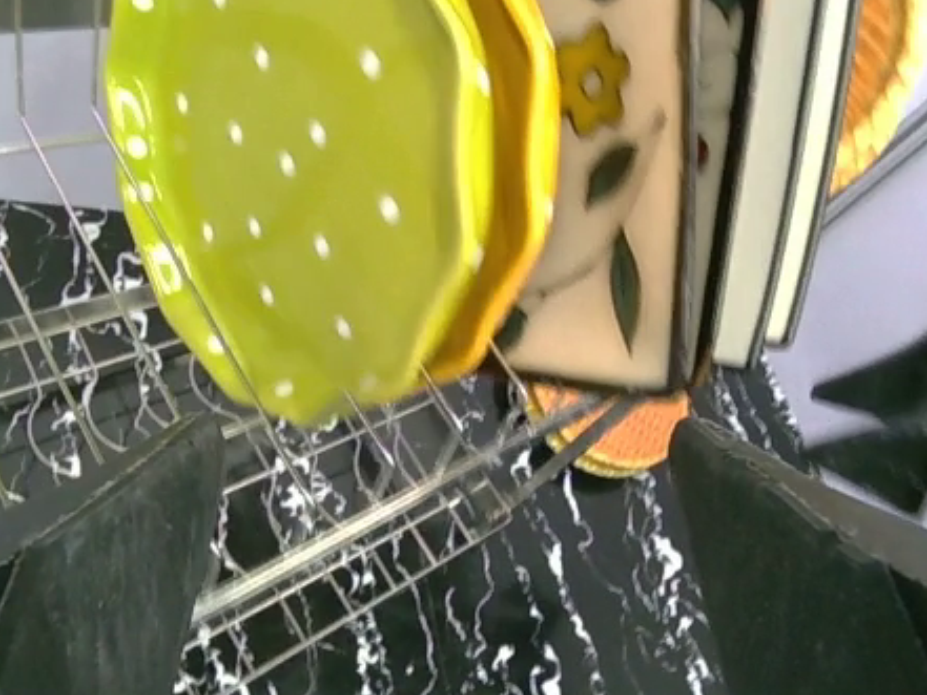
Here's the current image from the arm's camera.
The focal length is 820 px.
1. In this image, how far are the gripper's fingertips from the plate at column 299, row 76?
About 16.1 centimeters straight-line.
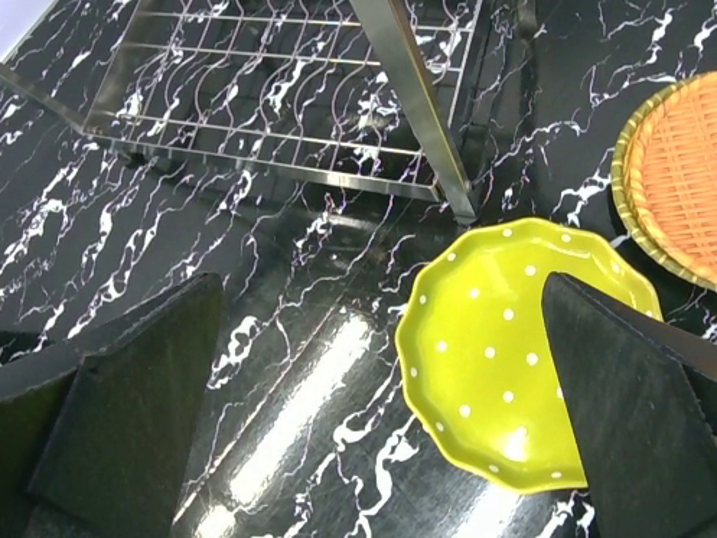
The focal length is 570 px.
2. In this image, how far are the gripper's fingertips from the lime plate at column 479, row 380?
About 30.5 centimeters straight-line.
